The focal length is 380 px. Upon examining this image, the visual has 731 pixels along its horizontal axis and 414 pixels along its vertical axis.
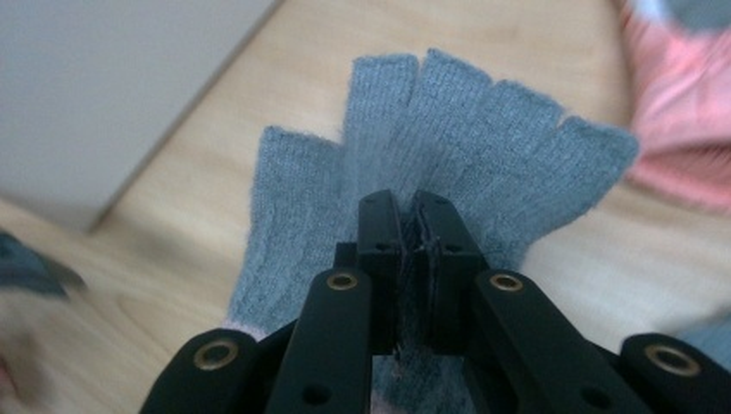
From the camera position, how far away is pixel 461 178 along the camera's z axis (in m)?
0.10

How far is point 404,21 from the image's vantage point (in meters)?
0.23

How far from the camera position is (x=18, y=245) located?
0.10 metres

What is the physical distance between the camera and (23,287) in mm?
101

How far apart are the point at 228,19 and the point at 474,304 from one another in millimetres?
217

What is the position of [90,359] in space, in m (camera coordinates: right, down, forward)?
(-0.117, 0.066, 0.159)

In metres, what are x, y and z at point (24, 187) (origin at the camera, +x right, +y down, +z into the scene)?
(-0.139, -0.008, 0.153)

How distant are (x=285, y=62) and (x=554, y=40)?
157 millimetres

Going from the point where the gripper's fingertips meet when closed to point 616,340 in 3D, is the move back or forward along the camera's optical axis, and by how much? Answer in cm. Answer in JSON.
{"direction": "forward", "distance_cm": 2.9}

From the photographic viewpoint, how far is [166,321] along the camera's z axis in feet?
0.54

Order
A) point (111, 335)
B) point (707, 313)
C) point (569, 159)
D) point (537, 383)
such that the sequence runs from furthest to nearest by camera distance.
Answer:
1. point (111, 335)
2. point (707, 313)
3. point (569, 159)
4. point (537, 383)

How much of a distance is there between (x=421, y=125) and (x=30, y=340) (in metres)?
0.19

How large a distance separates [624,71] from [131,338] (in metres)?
0.27

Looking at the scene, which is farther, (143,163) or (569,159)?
(143,163)

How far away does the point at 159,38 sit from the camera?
7.16 inches

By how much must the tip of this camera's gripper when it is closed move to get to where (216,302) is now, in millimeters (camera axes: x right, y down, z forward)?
(-74, 36, 52)

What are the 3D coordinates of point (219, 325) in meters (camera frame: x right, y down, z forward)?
(-0.062, 0.051, 0.160)

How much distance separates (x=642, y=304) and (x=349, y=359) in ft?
0.48

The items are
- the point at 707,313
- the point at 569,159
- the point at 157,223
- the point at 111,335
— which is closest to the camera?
the point at 569,159

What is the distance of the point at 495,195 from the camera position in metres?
0.10

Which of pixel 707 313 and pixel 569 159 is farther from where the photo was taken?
pixel 707 313

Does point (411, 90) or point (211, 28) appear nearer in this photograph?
point (411, 90)

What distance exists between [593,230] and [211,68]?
0.22 meters

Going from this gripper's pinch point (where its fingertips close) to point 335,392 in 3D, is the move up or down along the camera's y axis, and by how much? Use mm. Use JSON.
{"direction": "down", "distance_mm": 17}

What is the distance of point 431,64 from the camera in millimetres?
119

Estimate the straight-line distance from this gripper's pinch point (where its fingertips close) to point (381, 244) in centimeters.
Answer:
3.3

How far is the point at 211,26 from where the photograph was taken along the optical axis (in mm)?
207
